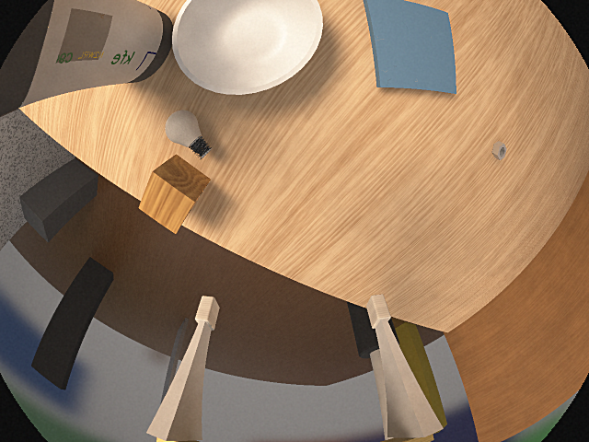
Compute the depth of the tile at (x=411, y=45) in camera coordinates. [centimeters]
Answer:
Approximately 8.5 centimeters.
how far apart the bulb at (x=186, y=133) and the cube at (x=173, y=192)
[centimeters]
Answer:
Approximately 3.8 centimeters.
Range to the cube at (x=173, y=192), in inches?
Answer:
Approximately 4.4 inches.
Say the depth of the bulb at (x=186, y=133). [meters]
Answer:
Approximately 0.105 meters.
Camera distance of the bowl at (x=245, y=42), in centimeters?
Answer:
Approximately 8.8 centimeters.
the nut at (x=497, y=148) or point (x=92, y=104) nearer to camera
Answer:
Point (x=92, y=104).
